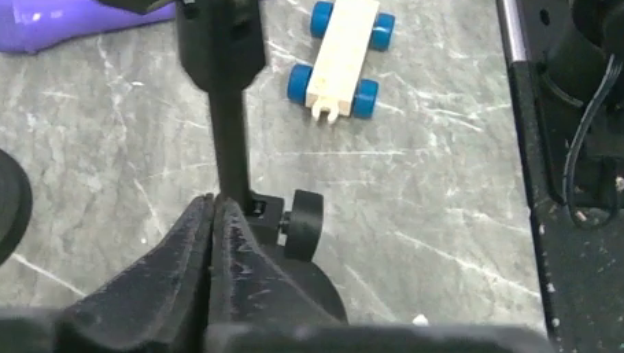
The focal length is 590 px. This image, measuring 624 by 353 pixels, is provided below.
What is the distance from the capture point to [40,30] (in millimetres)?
429

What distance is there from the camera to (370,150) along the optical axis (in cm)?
42.5

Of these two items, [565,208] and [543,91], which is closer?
[565,208]

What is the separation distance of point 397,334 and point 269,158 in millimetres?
385

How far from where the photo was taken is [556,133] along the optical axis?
1.396 ft

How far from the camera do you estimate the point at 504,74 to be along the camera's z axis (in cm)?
46.0

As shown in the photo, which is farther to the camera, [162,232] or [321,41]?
[321,41]

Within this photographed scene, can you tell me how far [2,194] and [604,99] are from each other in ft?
1.349

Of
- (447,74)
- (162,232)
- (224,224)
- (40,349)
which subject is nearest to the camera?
(40,349)

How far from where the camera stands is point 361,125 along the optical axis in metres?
0.434

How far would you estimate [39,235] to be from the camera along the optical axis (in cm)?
38.3

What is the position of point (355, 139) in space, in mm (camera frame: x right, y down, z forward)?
(30, -27, 428)

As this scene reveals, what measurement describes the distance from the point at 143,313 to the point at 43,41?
1.393 feet

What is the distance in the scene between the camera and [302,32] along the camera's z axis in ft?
1.552

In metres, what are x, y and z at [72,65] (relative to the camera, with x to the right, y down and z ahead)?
(-0.192, -0.088, 0.449)

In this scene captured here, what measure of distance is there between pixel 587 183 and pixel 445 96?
0.110m

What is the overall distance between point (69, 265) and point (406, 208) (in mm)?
226

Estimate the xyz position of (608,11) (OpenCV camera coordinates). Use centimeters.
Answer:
(16.1, -9.1, 33.9)

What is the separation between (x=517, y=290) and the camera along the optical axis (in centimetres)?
38.4

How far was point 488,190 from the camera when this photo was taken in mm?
415

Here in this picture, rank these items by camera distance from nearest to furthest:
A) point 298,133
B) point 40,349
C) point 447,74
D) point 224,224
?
point 40,349, point 224,224, point 298,133, point 447,74

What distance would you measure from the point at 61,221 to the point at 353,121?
217mm
